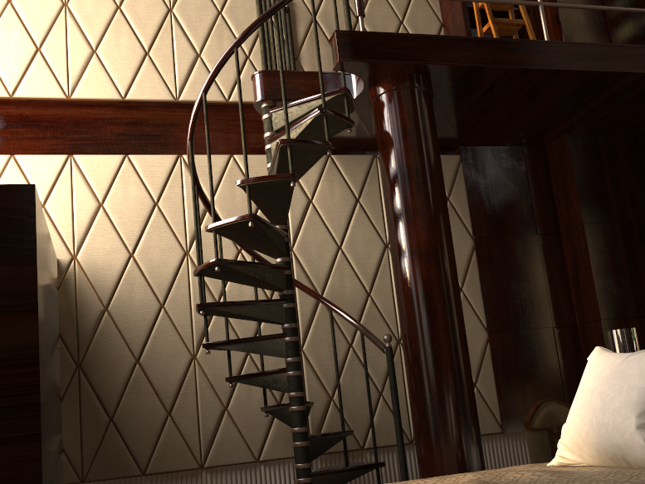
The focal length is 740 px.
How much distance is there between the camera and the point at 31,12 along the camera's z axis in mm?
4249

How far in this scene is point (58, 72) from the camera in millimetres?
4208

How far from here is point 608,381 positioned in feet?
5.57

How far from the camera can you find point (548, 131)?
4.72 meters

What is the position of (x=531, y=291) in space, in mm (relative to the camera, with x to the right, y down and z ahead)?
(1325, 316, 4664)

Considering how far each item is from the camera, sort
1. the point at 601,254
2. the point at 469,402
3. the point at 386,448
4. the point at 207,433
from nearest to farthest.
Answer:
the point at 469,402, the point at 207,433, the point at 386,448, the point at 601,254

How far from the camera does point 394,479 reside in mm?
4142

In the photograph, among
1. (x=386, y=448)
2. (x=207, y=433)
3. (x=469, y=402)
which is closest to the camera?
(x=469, y=402)

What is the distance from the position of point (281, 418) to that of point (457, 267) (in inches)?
61.7

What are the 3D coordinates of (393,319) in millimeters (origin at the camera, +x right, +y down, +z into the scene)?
(426, 461, 4377)

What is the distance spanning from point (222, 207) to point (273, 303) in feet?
2.92

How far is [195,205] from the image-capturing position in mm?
3624

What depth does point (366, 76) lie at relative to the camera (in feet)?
12.1

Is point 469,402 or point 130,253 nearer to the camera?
point 469,402

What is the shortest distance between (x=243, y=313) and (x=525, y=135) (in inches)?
91.0

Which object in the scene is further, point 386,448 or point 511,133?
point 511,133

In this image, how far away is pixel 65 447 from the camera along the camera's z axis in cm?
371

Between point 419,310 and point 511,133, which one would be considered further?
point 511,133

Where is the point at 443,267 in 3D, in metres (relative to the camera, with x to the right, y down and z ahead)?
(0.57, 0.12, 3.49)

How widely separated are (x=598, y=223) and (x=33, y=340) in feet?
11.3

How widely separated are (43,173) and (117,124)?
53cm

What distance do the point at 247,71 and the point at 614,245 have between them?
2525 millimetres

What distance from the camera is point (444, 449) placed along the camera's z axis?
129 inches
